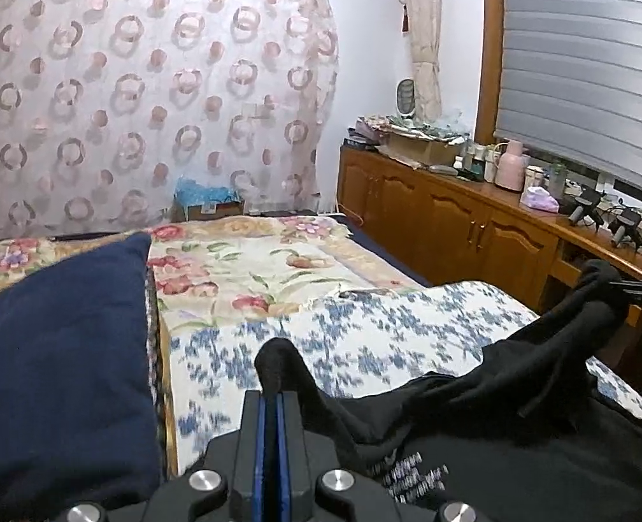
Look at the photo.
**What distance is pixel (171, 137) from the camera at?**
About 1.87 m from the camera.

**Figure out whether the blue-flowered sheet near (338, 338) or the navy pillow near (51, 382) is nearer the camera.**
The navy pillow is the nearer one.

**Between the flowered cream blanket near (274, 268) and pixel (554, 116), which is further from where the shot was taken?**
That would be pixel (554, 116).

**From the camera's viewpoint, is pixel (298, 15) closer in than pixel (593, 192)?**
No.

**What's the distance to pixel (595, 368) from the camera position?**
Maybe 0.42 m.

**Camera distance of pixel (124, 105)?**
1.68 m or so.

**Pixel (447, 355): less than 0.3 m from camera?**
No.

**need distance the flowered cream blanket near (274, 268) to the navy pillow near (51, 382)**
roughly 1.03 m

